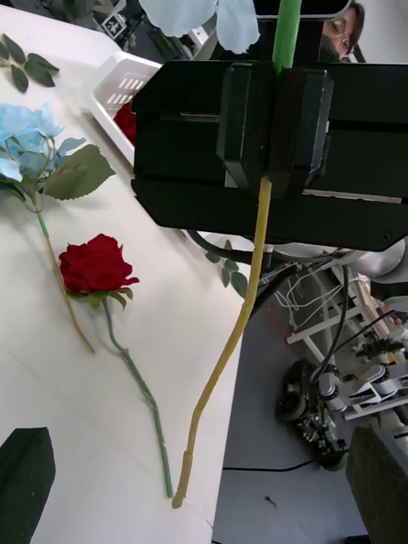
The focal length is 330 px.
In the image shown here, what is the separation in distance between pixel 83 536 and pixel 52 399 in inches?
4.52

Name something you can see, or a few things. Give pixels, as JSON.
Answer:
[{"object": "green stem", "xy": [224, 353]}]

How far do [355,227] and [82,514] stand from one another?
0.315m

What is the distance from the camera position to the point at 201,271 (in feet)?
2.186

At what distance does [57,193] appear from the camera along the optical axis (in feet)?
1.391

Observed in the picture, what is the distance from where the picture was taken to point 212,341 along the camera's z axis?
0.573 metres

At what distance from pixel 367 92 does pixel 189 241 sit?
581mm

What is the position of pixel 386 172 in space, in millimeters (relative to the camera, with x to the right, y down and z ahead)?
(67, -36, 119)

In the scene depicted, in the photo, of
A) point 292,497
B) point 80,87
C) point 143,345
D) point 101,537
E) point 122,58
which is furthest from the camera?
point 292,497

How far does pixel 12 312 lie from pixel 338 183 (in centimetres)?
31.1

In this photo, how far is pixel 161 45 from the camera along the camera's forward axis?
13.902 feet

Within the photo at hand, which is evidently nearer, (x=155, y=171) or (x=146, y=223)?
(x=155, y=171)

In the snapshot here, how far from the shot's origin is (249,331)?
2.464 meters

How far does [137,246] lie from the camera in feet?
1.757

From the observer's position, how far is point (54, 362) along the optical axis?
32.7 cm

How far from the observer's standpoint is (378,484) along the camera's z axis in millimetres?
86

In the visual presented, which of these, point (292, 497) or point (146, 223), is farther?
point (292, 497)

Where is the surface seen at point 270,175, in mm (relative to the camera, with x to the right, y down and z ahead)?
(18, -26, 88)
